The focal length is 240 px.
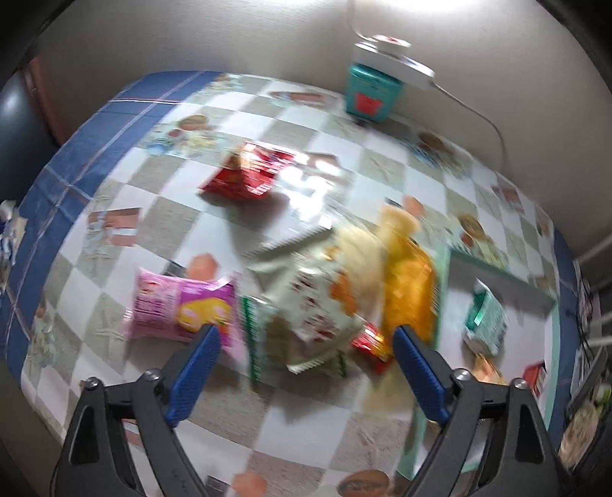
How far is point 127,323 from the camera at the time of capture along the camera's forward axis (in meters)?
0.17

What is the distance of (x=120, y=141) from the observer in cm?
25.4

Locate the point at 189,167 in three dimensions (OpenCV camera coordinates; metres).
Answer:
(-0.141, -0.116, 0.244)

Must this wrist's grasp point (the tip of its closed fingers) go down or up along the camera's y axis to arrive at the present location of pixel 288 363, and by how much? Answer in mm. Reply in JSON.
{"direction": "down", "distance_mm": 37}

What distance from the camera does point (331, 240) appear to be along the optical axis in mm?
164

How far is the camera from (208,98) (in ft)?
1.01

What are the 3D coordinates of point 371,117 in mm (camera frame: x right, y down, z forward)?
(110, -239, 323)

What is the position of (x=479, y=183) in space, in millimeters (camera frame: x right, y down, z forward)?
(308, -141, 313)

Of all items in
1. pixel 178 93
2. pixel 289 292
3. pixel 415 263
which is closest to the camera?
pixel 289 292

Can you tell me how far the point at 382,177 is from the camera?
27.3 cm

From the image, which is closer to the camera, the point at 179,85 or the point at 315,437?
the point at 315,437

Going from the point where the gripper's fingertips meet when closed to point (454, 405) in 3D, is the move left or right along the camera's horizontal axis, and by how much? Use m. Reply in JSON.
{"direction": "right", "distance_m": 0.049}

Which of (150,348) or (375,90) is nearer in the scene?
(150,348)

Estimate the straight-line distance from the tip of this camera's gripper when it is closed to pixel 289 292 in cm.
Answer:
3.0

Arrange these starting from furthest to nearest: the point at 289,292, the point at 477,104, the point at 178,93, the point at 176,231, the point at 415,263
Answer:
the point at 178,93 → the point at 477,104 → the point at 176,231 → the point at 415,263 → the point at 289,292

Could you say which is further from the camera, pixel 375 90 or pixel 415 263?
pixel 375 90

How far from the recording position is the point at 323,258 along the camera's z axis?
0.16 meters

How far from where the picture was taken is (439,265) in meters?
0.21

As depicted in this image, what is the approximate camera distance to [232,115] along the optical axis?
0.29 meters

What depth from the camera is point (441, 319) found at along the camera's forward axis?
0.18 metres

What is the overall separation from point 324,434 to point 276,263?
148 millimetres

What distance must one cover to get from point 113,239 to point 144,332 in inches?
4.94

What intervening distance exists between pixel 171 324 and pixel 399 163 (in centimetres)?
33.1

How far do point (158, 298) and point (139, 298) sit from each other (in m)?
0.02

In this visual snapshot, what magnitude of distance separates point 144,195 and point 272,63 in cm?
34.5

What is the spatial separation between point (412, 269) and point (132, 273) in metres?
0.26

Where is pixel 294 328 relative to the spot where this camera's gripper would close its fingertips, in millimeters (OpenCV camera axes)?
(-7, 8, 21)
